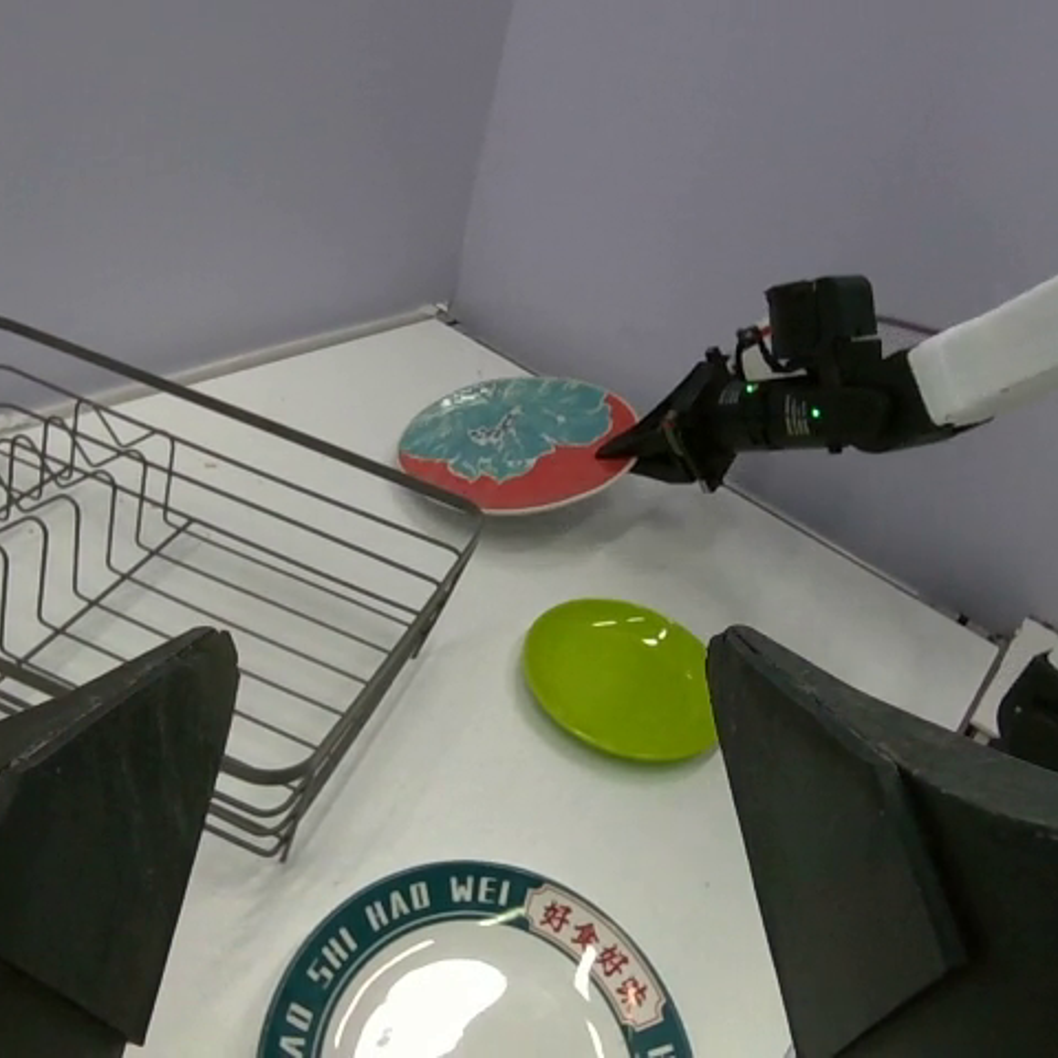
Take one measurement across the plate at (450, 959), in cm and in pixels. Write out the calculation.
Physical size ~ 18.0 cm
Edges: (294, 959), (646, 959)
Size in the image = 646 - 294 = 352 px
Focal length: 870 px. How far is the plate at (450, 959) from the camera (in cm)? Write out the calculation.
Distance = focal length * physical size / size in the image = 870 * 18.0 / 352 = 44.5 cm
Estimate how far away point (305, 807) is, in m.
0.48
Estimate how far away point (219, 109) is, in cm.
72.1
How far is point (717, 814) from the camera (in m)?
0.55
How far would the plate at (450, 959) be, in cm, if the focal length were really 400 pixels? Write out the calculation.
Distance = focal length * physical size / size in the image = 400 * 18.0 / 352 = 20.5 cm
